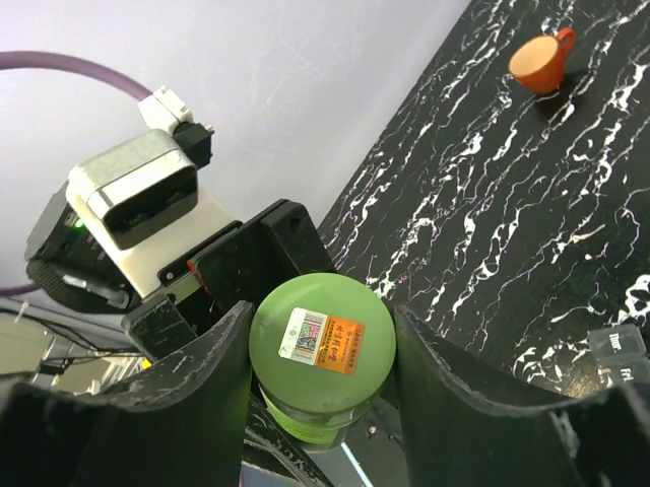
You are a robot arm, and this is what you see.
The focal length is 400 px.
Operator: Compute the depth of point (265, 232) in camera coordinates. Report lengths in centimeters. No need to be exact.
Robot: 20cm.
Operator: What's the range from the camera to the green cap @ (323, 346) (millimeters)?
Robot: 127mm.
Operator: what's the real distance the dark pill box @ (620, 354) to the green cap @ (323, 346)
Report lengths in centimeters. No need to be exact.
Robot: 34cm.
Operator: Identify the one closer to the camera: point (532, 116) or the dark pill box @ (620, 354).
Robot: The dark pill box @ (620, 354).
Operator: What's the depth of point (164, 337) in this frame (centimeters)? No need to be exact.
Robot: 16cm.
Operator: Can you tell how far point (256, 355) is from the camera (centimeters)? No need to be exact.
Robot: 13cm.
